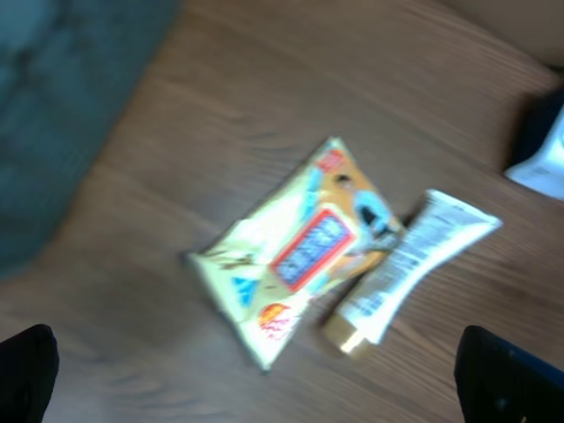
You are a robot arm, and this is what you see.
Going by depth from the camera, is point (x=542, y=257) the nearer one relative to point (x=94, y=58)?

no

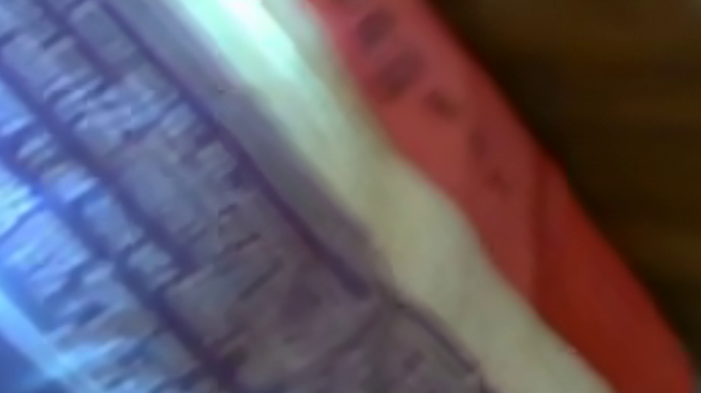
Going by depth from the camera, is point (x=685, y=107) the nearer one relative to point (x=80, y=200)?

no

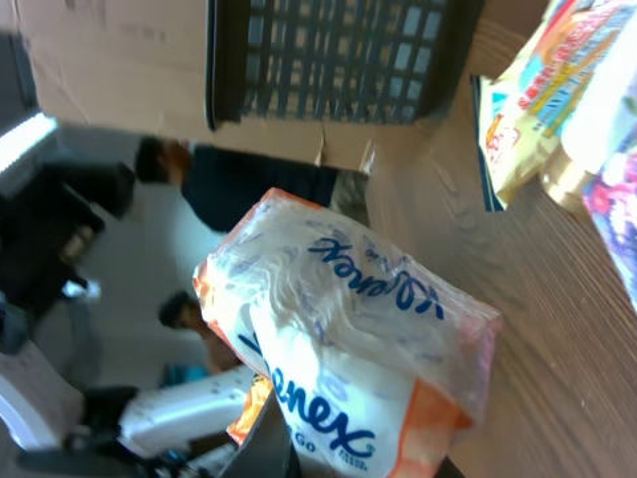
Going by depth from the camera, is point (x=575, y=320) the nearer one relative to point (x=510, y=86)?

yes

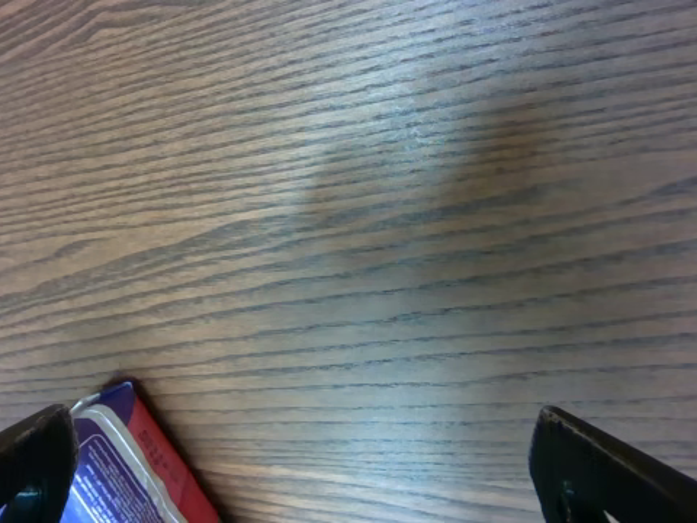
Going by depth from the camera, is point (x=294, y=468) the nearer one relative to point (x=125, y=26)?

no

